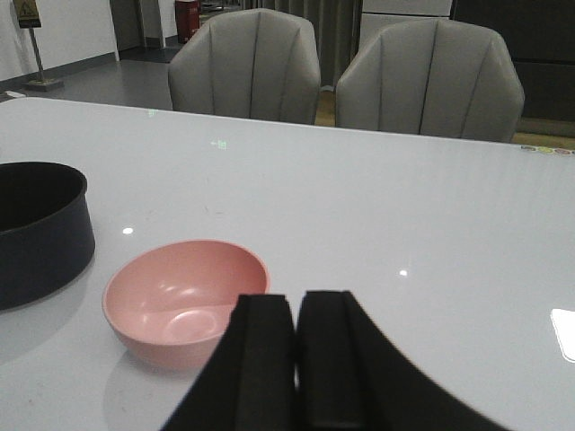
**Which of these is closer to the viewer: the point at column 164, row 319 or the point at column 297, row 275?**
The point at column 164, row 319

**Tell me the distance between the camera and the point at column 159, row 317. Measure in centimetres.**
38.8 cm

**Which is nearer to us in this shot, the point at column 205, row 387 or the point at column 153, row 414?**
The point at column 205, row 387

